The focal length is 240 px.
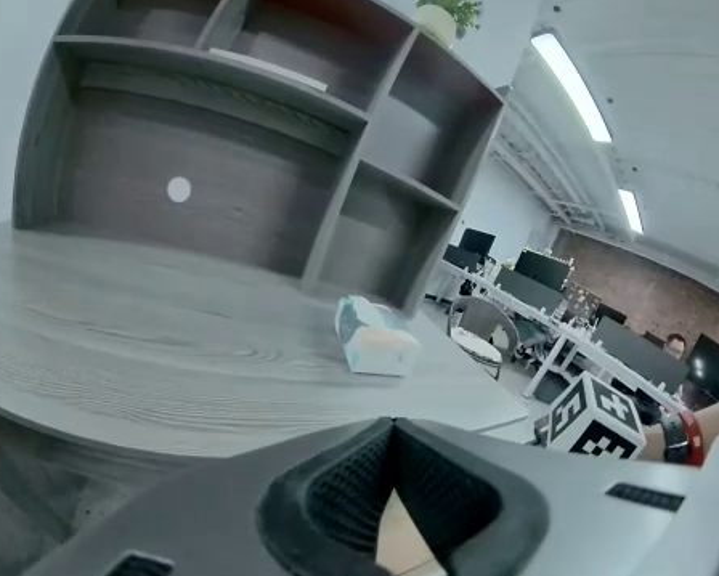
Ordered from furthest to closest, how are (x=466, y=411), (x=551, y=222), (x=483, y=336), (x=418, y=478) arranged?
(x=551, y=222) → (x=483, y=336) → (x=466, y=411) → (x=418, y=478)

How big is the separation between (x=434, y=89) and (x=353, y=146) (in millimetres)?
277

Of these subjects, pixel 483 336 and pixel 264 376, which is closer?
pixel 264 376

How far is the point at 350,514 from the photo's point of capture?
68mm

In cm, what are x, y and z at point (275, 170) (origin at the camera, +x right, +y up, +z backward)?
(-17.0, 23.3, -45.5)

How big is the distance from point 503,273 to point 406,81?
7.960ft

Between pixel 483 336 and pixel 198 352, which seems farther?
pixel 483 336

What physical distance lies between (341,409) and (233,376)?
4.07 inches

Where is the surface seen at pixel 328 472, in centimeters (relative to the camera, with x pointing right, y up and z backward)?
(-1.1, -5.7, -6.4)

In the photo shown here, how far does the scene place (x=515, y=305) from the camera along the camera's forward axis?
2.114 meters

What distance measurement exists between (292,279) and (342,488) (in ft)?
1.499

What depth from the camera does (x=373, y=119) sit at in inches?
14.23

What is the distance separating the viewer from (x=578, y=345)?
4.848 ft

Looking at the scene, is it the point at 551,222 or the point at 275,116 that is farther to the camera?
the point at 551,222

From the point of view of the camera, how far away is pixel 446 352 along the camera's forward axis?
0.424 meters

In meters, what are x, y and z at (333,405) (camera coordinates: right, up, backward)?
(-0.026, -0.109, -0.211)

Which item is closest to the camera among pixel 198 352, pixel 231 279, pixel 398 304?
pixel 198 352

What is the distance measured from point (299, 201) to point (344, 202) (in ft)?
0.314

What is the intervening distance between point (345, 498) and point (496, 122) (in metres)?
0.640

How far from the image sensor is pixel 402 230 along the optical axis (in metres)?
0.586

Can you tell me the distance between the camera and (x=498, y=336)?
112.36 inches

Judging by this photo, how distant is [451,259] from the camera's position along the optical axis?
10.402ft

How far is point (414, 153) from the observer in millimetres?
525
